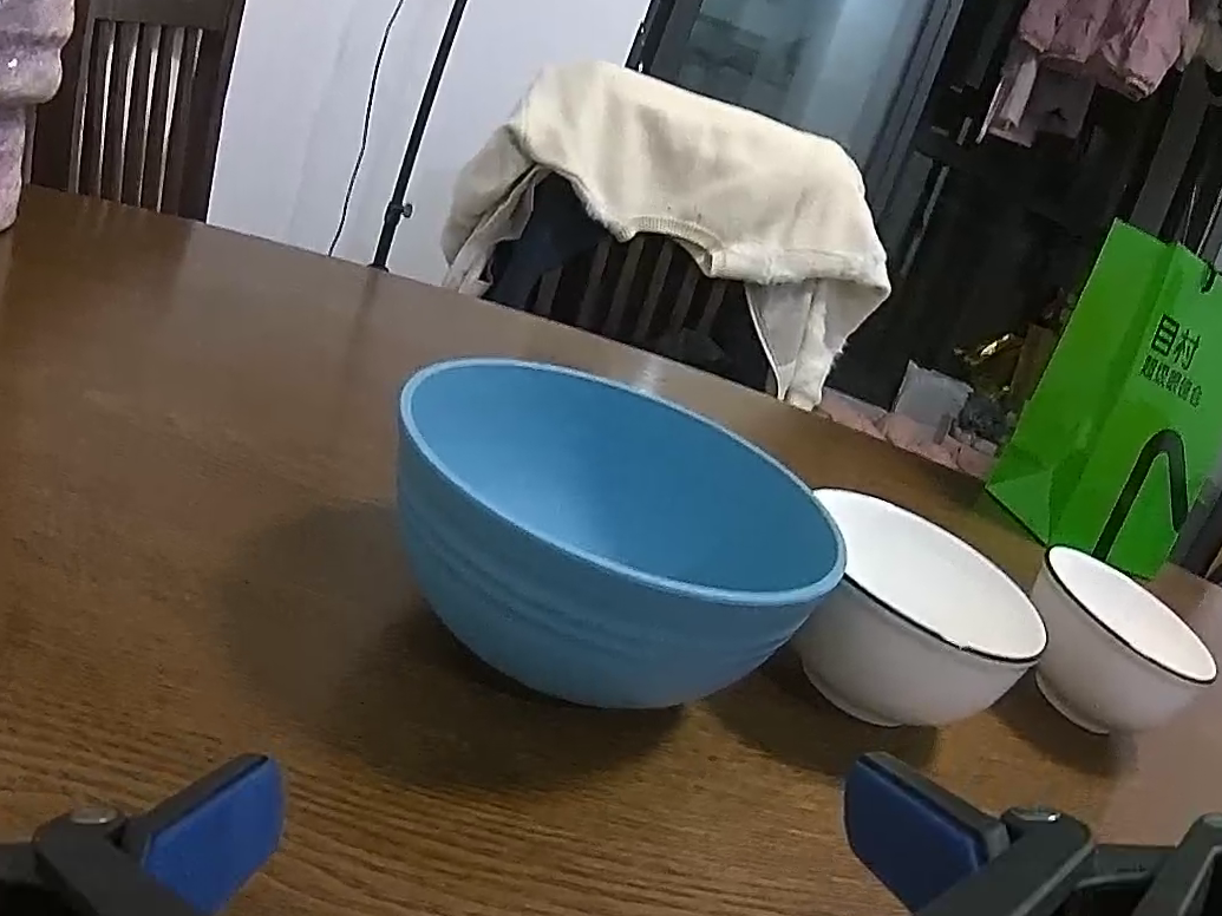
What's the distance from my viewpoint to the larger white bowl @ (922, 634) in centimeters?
28.1 cm.
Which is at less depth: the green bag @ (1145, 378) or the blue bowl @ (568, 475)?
The blue bowl.
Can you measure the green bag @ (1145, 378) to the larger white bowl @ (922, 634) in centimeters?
49.2 cm.
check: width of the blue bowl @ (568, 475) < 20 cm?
Yes.
